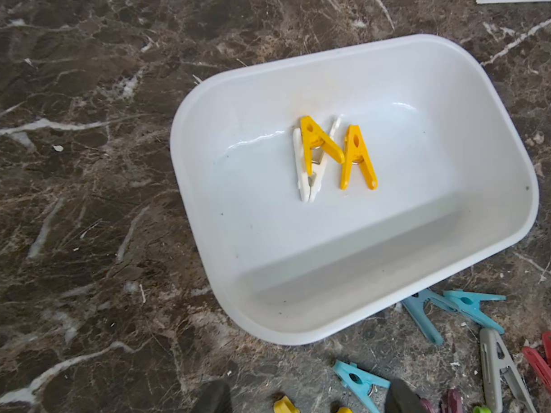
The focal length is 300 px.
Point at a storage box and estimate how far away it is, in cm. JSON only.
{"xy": [345, 275], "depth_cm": 24.1}
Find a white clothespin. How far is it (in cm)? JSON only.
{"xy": [304, 193], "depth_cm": 24.2}
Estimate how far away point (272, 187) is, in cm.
24.4
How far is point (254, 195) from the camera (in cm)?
24.0
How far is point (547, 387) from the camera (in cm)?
25.9
